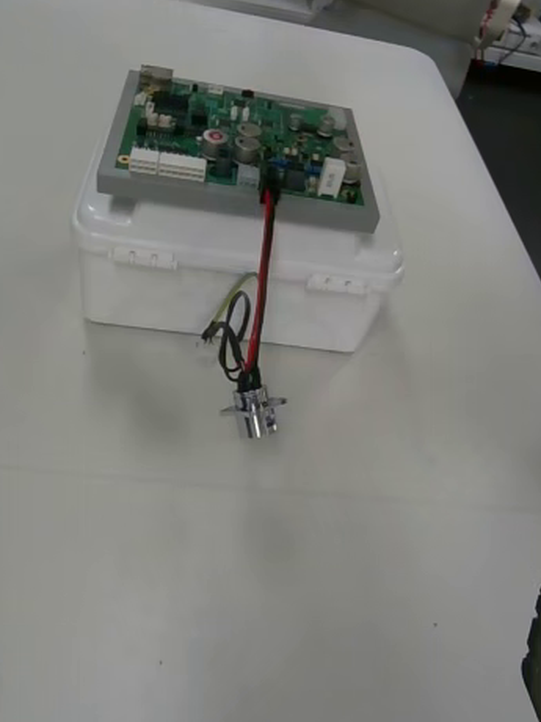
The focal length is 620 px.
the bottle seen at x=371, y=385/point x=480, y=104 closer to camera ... no bottle visible
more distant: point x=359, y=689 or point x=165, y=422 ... point x=165, y=422
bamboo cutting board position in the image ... not in view
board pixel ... x=239, y=149
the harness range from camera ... 403 millimeters
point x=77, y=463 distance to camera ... 426 millimeters
